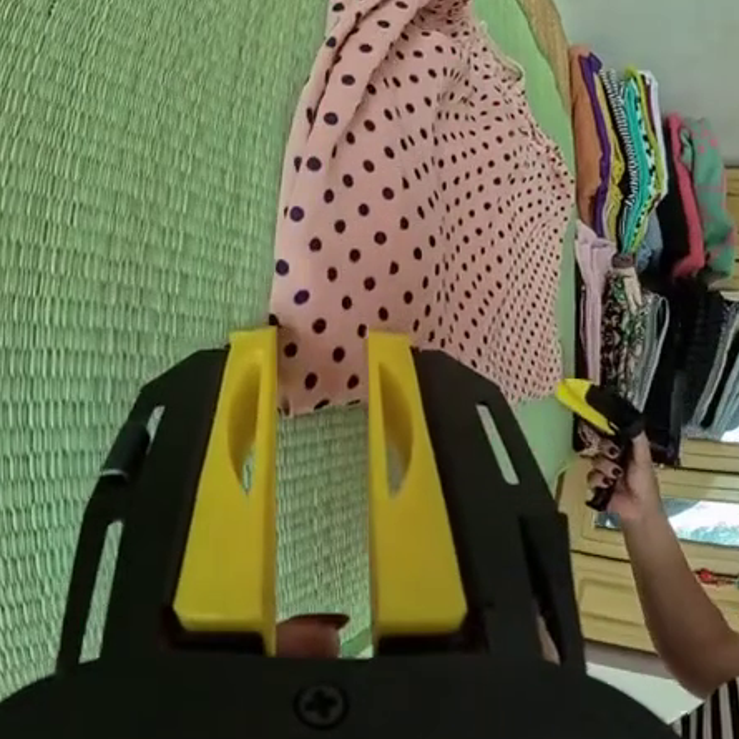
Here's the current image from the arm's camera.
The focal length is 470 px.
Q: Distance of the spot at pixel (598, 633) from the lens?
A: 160.3 centimetres
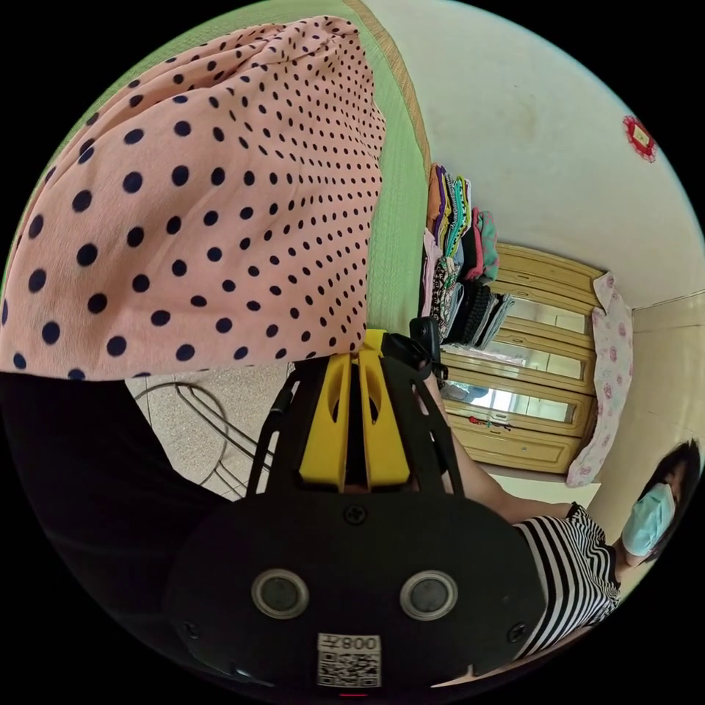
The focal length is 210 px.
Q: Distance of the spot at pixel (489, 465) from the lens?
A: 151.1 centimetres
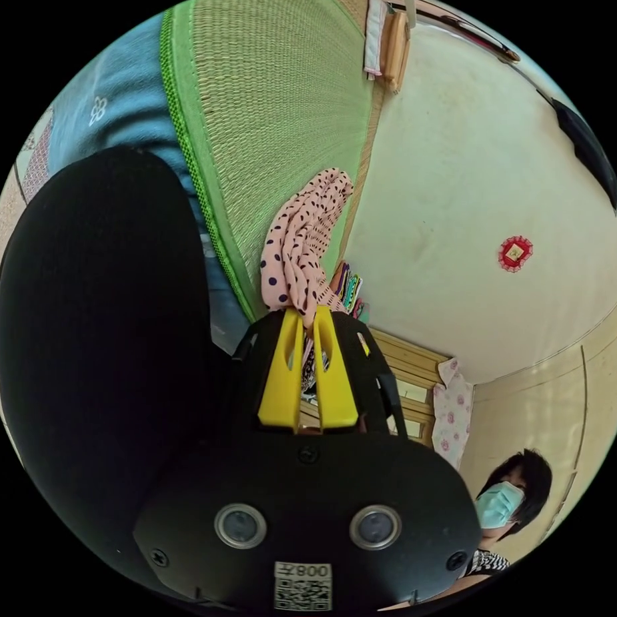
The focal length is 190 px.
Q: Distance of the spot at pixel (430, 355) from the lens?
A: 191.2 centimetres
